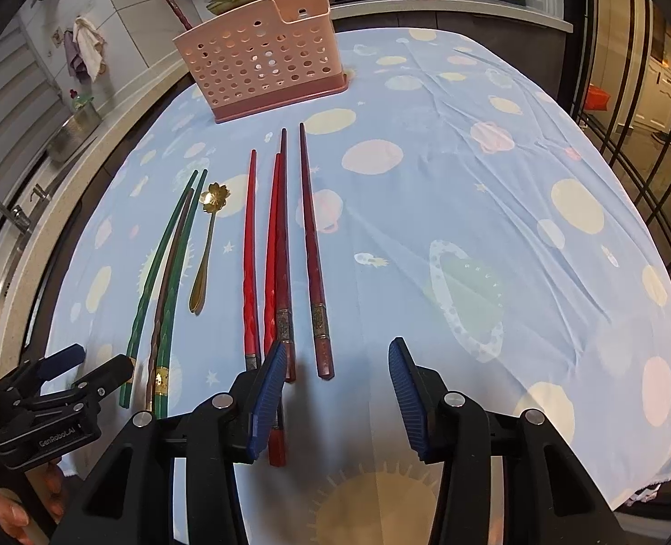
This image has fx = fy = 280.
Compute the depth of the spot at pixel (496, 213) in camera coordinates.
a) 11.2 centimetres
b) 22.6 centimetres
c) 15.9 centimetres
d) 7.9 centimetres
c

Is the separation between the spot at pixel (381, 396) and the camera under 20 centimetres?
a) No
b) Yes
b

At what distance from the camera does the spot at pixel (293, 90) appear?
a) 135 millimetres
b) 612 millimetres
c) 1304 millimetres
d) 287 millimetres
d

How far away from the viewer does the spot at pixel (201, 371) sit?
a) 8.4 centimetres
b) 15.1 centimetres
b

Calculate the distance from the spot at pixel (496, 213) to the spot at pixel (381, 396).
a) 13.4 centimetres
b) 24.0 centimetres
a

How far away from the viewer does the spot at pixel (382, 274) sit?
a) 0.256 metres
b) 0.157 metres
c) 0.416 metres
b

